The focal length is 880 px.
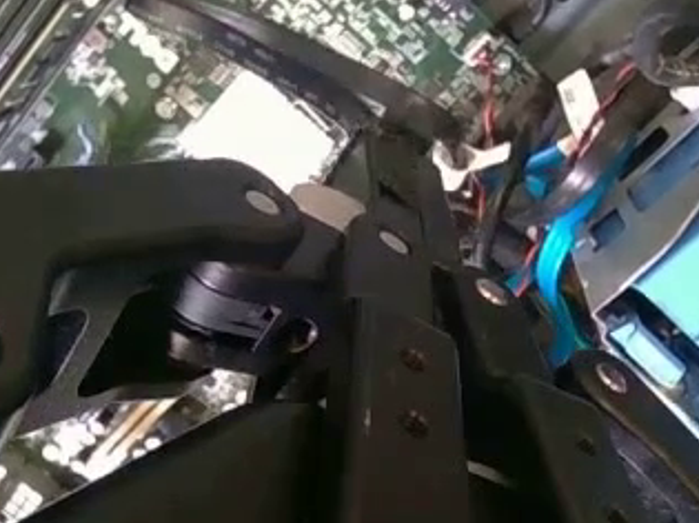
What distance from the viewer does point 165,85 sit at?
0.332 metres

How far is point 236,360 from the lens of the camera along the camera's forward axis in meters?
0.115

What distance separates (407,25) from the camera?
12.34 inches

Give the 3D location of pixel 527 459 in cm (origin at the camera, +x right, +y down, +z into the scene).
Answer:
(1.8, 2.0, 9.1)

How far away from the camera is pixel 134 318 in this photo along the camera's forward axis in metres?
0.108

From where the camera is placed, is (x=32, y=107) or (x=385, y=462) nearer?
(x=385, y=462)

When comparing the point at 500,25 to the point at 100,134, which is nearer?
the point at 500,25

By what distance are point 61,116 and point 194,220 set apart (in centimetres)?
26.0

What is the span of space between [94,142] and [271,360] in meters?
0.251

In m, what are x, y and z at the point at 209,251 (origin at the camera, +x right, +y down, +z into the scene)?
(-0.016, -0.001, 0.104)

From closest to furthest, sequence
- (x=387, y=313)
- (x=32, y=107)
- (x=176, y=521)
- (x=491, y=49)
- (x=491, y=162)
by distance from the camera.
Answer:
(x=176, y=521)
(x=387, y=313)
(x=491, y=162)
(x=491, y=49)
(x=32, y=107)

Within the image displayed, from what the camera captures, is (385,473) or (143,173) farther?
(143,173)

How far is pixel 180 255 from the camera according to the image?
0.100 meters

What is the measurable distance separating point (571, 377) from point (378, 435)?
43 millimetres

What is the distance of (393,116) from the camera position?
0.634 ft

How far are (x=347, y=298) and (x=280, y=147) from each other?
233 millimetres

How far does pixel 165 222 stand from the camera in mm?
99

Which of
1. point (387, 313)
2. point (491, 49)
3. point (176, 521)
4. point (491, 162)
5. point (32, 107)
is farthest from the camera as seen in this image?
point (32, 107)

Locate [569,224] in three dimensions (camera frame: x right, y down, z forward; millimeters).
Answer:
(60, -10, 240)

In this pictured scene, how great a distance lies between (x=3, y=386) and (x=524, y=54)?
283 mm

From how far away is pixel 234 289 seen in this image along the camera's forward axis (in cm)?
10.8

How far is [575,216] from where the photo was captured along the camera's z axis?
23.8cm

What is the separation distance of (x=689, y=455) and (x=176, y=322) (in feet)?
0.214
